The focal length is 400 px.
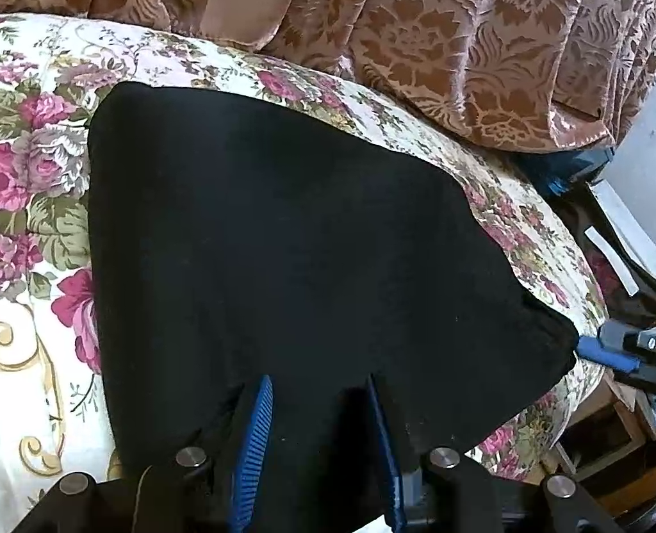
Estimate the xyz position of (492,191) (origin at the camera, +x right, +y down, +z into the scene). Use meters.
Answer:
(0.310, -0.142, 0.685)

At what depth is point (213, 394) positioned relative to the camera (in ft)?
0.40

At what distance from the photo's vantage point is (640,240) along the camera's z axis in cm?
87.2

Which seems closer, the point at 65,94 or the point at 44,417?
the point at 44,417

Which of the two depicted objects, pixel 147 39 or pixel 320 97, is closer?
pixel 147 39

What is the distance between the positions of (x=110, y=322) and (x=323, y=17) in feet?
1.87

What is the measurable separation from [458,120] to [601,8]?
0.42 metres

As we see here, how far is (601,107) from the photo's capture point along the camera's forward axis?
690 millimetres

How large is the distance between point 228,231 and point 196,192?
0.02 metres

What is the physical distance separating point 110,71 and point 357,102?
386mm

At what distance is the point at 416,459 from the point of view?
77 mm

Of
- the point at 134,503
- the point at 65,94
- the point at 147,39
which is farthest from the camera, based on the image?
the point at 147,39

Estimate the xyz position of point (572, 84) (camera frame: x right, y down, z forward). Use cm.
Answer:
(54.2, -40.4, 68.1)

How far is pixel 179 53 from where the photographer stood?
1.244ft

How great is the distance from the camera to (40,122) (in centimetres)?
21.3

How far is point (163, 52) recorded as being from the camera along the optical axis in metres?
0.36

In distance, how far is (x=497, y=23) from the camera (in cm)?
53.8

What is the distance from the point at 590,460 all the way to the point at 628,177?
993 millimetres

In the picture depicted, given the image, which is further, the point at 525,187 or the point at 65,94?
the point at 525,187

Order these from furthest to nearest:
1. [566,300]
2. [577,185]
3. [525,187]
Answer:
[577,185], [525,187], [566,300]

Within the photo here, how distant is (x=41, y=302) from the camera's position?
0.492 ft

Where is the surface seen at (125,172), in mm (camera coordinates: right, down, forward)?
(-91, -43, 158)

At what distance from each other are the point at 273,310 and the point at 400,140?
495 millimetres
